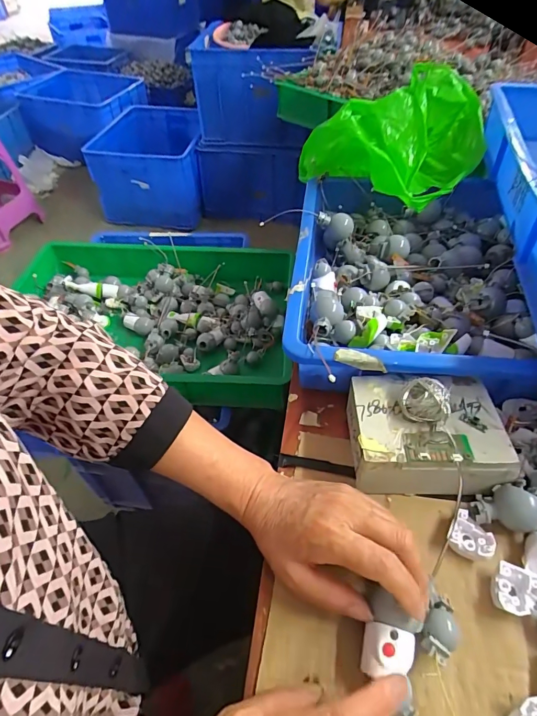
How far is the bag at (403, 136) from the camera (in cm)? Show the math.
Edges: (303, 147), (486, 147)
Actual size ≈ 28.9 cm
Size in the image = 486 - 303 = 183 px
Focal length ≈ 400 px
Distance from the camera = focal length · actual size / size in the image = 400 · 28.9 / 183 = 63.2 cm
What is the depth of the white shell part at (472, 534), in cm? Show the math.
Edges: (451, 532), (496, 548)
Actual size ≈ 3.8 cm
Size in the image = √((496 - 451)² + (548 - 532)²) = 48 px
Distance from the camera = focal length · actual size / size in the image = 400 · 3.8 / 48 = 31.7 cm
